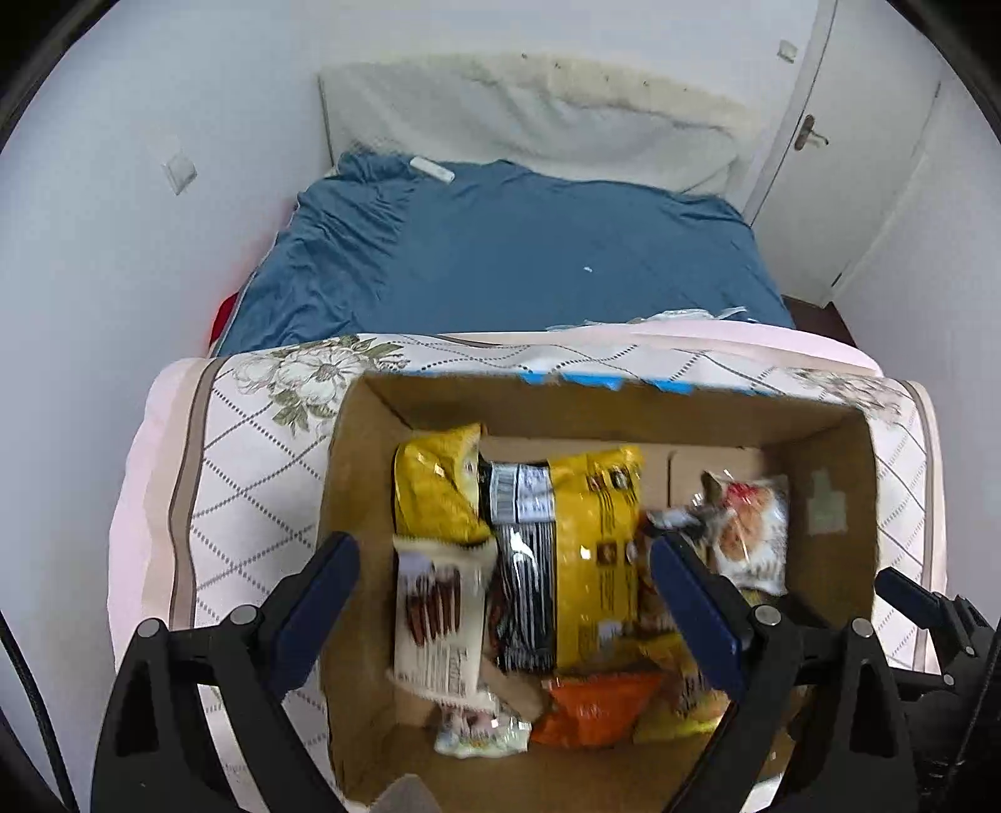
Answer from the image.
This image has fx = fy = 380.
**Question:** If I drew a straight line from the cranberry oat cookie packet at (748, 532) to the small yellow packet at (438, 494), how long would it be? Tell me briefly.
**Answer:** About 224 mm, straight-line.

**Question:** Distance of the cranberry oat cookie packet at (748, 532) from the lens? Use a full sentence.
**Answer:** The cranberry oat cookie packet at (748, 532) sits about 235 mm away.

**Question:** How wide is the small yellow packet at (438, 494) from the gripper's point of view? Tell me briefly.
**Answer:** Maybe 53 mm.

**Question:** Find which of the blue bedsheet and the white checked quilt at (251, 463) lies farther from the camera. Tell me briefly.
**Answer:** Probably the blue bedsheet.

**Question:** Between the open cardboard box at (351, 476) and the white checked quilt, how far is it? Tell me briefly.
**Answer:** My estimate is 161 mm.

